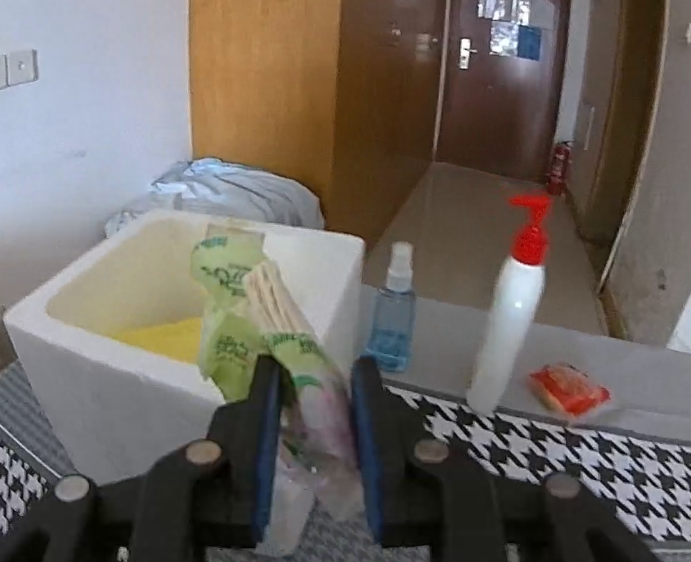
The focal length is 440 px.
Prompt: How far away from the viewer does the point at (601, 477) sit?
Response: about 12.3 in

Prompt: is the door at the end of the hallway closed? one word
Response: Yes

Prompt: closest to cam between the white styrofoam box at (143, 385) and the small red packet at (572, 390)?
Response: the white styrofoam box

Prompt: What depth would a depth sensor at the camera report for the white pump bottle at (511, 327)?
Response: about 13.1 in

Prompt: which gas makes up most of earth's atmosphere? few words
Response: Nitrogen, about 78 percent

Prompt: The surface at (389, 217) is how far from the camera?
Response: about 99.7 in

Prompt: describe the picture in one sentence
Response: A black two-fingered gripper holds a green-printed plastic packet by a white foam box, with a spray bottle, a red-topped pump bottle and a small red packet nearby and a hallway behind.

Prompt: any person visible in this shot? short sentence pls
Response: No, there is nobody in view.

